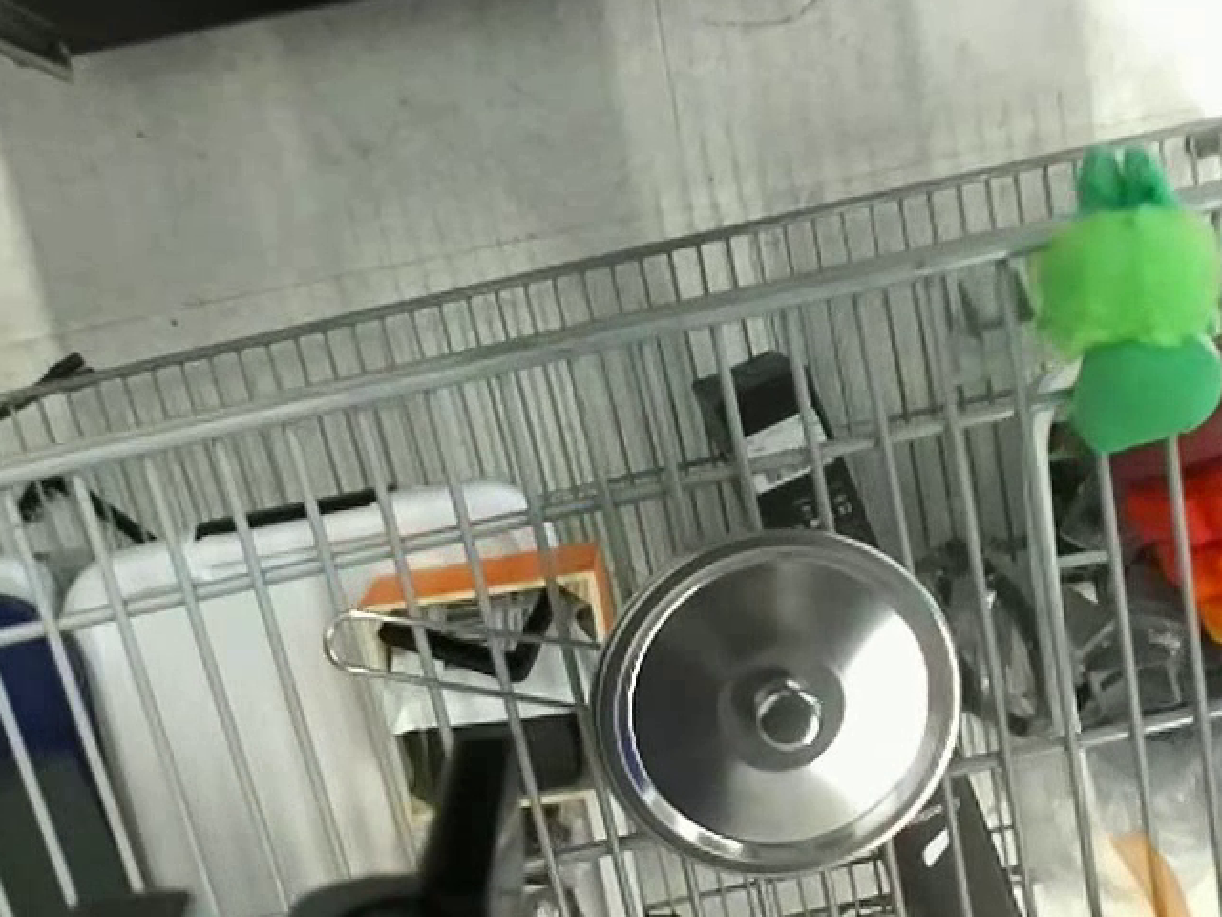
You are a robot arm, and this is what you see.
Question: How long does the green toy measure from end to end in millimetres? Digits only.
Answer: 76

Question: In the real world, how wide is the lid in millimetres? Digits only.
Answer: 101

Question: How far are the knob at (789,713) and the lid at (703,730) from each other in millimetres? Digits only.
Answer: 24

